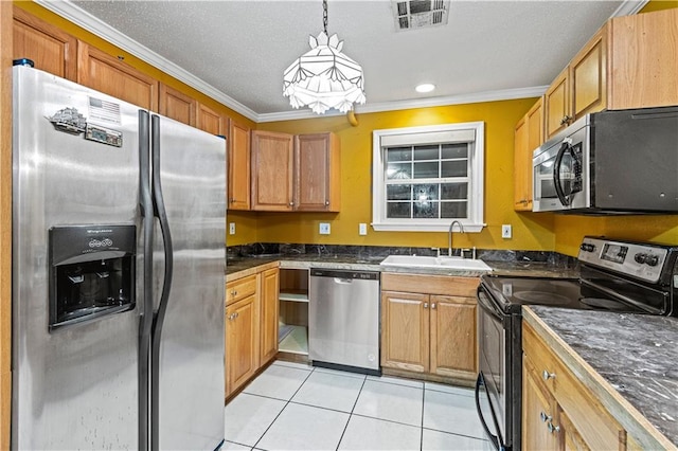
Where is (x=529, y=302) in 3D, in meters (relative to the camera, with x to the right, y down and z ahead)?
(0.88, 0.35, 1.43)

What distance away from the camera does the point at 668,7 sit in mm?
1409

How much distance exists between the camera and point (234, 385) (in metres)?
2.14

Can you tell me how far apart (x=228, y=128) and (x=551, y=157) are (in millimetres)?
2320

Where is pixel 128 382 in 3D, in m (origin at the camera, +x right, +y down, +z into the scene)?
(-0.81, 0.60, 1.19)

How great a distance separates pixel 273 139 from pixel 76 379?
242 cm

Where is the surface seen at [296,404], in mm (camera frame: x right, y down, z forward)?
(-296, 1239, 2145)

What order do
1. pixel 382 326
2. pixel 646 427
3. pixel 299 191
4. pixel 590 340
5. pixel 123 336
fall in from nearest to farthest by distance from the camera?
pixel 646 427
pixel 590 340
pixel 123 336
pixel 382 326
pixel 299 191

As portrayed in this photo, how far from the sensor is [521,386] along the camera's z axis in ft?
4.57

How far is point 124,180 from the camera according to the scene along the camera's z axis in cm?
115

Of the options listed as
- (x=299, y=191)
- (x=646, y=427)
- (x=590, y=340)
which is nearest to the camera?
(x=646, y=427)

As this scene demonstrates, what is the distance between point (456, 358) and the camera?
7.68ft

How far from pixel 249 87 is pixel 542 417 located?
116 inches

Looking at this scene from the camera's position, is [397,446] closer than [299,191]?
Yes

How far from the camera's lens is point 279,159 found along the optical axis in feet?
9.98

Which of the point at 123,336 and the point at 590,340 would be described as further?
the point at 123,336

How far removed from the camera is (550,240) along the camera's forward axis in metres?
2.72

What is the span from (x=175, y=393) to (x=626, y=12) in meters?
2.98

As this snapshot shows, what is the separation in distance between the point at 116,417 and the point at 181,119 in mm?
1755

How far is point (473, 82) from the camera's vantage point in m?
2.60

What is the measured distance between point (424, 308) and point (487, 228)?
3.46ft

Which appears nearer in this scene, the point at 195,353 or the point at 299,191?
the point at 195,353

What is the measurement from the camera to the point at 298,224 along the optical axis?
3438 millimetres
